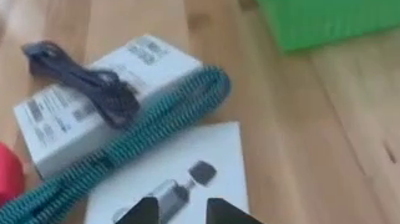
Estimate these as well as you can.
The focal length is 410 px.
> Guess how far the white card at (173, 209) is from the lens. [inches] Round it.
Roughly 8 inches.
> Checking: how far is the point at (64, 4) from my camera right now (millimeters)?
Roughly 395 millimeters.
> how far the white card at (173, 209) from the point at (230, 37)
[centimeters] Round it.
Roughly 16 centimeters.
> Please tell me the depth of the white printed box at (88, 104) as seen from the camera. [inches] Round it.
Roughly 10 inches.
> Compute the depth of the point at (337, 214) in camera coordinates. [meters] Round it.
Roughly 0.20 meters.
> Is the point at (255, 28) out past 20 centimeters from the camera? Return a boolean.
True
